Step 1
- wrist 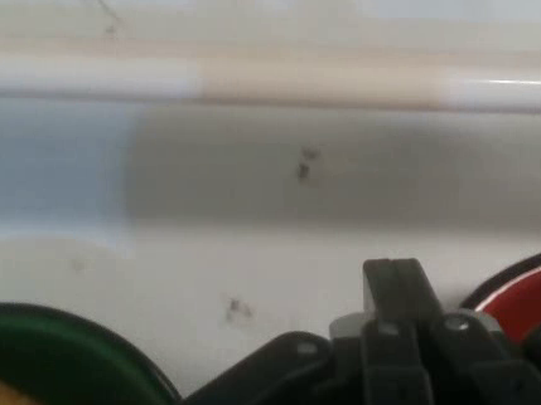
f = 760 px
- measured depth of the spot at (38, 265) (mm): 325
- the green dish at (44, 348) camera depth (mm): 245
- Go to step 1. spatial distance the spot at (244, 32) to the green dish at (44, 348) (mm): 187
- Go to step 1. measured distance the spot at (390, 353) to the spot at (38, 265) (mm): 230
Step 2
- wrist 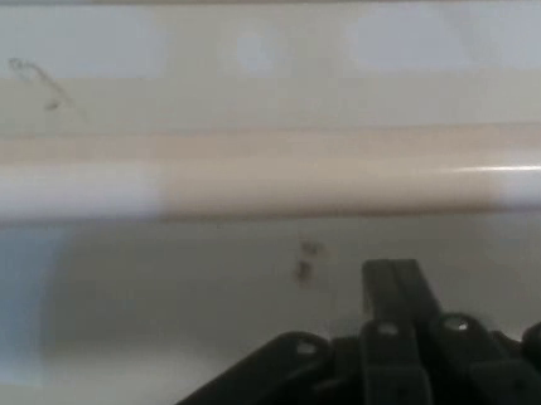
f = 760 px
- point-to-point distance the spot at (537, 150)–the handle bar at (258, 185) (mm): 57
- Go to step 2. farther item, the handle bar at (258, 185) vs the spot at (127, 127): spot at (127, 127)
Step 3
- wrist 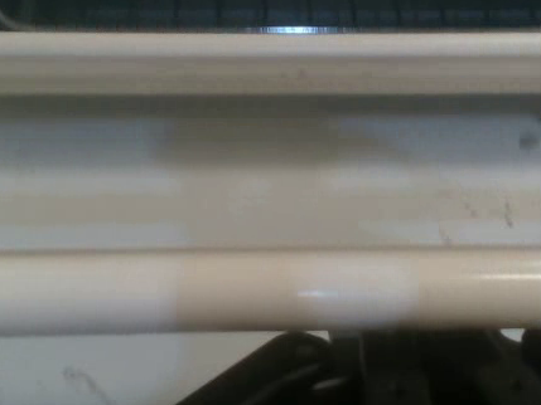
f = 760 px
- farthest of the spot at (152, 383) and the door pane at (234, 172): door pane at (234, 172)
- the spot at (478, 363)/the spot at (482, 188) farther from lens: spot at (482, 188)
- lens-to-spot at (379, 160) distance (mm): 407
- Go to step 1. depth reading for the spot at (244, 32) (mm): 366
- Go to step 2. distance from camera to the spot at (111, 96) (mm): 296
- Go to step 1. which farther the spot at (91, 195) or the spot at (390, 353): spot at (91, 195)
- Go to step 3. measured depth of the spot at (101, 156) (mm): 402
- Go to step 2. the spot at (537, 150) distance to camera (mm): 155
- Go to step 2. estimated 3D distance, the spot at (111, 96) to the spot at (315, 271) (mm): 106
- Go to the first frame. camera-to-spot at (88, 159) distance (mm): 342
